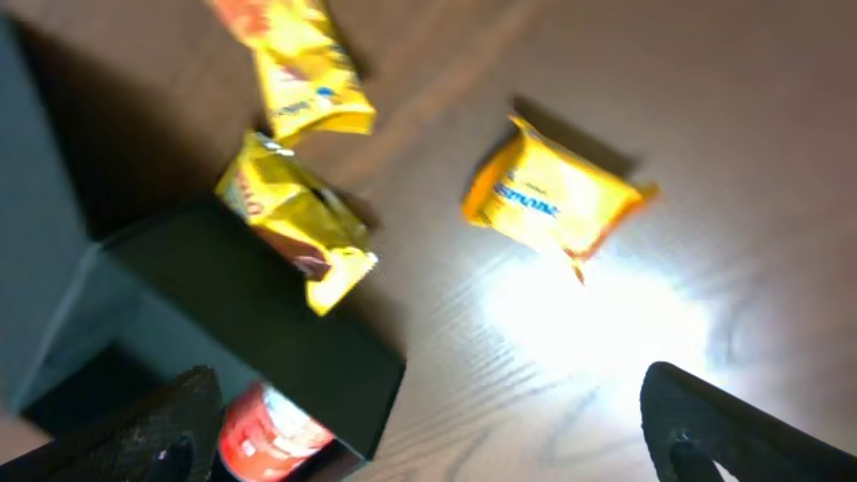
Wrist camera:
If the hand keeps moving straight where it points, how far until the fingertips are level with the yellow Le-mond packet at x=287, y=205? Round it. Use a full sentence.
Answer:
The gripper's remaining advance to be level with the yellow Le-mond packet at x=287, y=205 is 16 centimetres.
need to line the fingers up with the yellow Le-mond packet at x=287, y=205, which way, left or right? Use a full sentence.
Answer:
Relative to the gripper, the yellow Le-mond packet at x=287, y=205 is on the left.
